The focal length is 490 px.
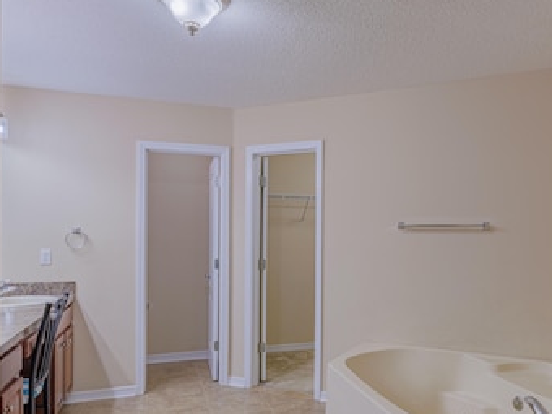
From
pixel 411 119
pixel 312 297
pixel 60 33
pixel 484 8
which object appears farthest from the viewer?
pixel 312 297

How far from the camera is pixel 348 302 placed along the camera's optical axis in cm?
370

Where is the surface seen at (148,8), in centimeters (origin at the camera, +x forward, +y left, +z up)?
(246, 58, 92)

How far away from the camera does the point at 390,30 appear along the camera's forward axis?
2.52m

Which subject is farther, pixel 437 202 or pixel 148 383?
pixel 148 383

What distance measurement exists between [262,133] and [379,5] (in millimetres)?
2080

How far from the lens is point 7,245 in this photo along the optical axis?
398cm

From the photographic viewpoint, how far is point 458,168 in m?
3.22

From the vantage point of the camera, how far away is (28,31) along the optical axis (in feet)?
9.30

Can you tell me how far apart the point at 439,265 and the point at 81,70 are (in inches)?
106

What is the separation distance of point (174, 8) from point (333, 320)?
8.08 feet

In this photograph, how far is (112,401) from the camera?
3961 mm

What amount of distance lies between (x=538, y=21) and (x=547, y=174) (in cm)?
101

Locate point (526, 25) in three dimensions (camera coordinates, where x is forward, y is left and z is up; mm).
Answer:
(2329, -1245, 902)

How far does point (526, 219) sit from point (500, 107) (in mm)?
752

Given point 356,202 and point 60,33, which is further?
point 356,202

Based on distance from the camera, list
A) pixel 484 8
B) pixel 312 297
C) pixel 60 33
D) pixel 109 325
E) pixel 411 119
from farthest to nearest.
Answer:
pixel 312 297 → pixel 109 325 → pixel 411 119 → pixel 60 33 → pixel 484 8

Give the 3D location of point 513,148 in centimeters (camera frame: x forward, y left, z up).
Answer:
(300, -153, 38)

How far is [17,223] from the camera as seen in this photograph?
3989mm

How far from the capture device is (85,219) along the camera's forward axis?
13.4 ft

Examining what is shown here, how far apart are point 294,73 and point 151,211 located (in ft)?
8.04

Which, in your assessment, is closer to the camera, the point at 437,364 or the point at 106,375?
the point at 437,364

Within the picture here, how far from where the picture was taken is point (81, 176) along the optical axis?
161 inches
